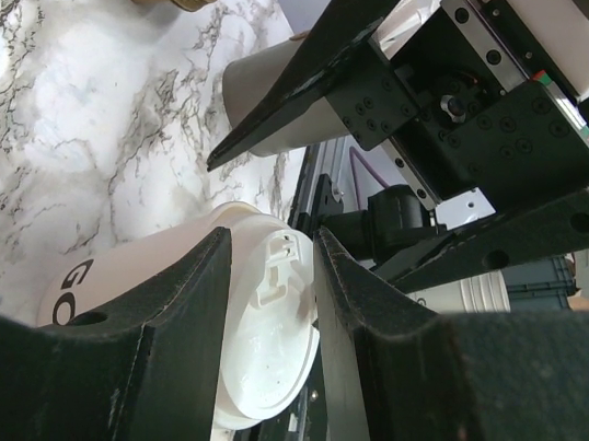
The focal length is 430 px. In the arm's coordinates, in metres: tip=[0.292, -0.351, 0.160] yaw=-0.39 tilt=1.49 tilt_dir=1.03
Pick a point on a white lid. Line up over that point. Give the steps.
White lid: pixel (264, 354)
Going straight down, the gripper lands at: (23, 292)
Offset right in the picture ≈ 0.037 m
Offset up in the picture ≈ -0.032 m
Picture right, in the arm's axes = (cos(yaw), sin(yaw)) = (cos(-0.39), sin(-0.39)) = (0.925, -0.380)
Picture up, in the arm's axes = (-sin(yaw), cos(yaw)) = (0.380, 0.925)
Move = offset right × picture right + offset up × picture up = 0.037 × (0.925, -0.380) + (-0.032) × (0.380, 0.925) = (0.022, -0.044) m
Target = tip + move = (0.292, -0.351) + (0.022, -0.044) = (0.314, -0.395) m
Length of the move = √(0.022² + (-0.044)²) = 0.049 m
Lined up before the move (within 0.02 m)? 0.049 ≥ 0.02, so no
